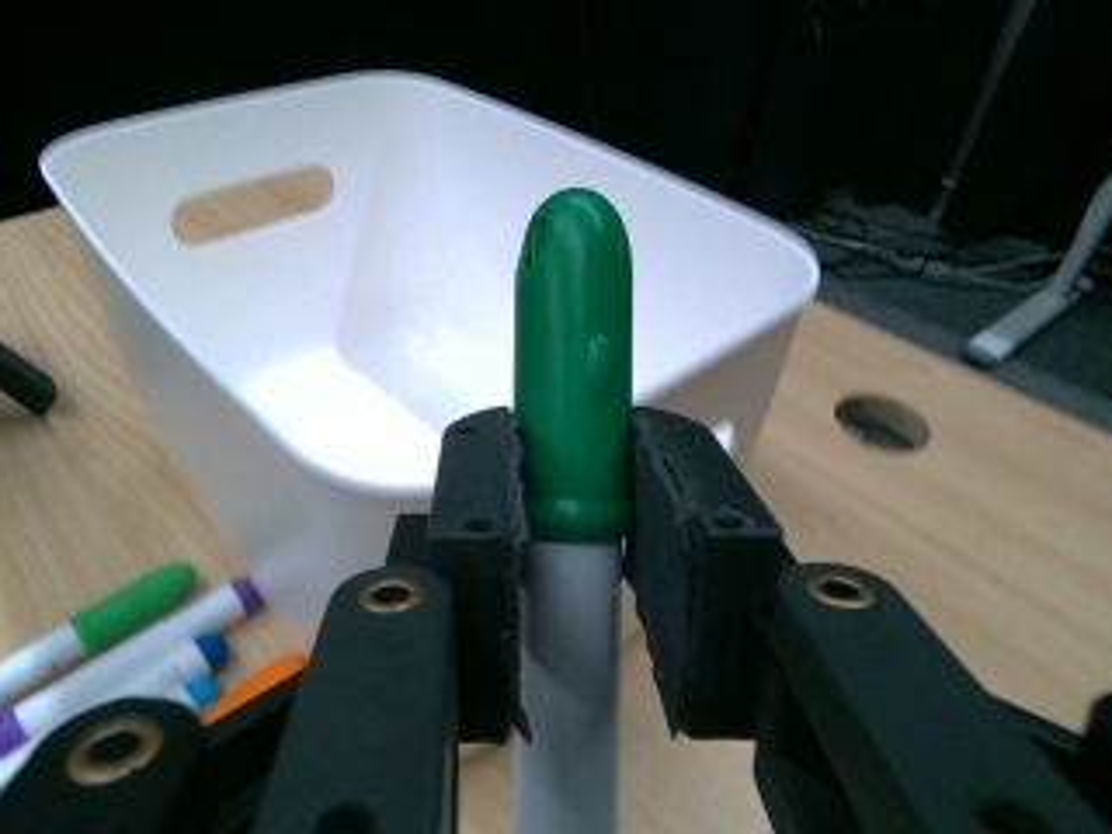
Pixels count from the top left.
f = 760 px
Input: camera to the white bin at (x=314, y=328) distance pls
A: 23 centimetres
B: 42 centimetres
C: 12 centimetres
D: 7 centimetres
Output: B
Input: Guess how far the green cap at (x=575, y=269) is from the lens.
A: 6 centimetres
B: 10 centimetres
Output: B
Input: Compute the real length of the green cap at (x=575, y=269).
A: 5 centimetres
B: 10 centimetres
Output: A
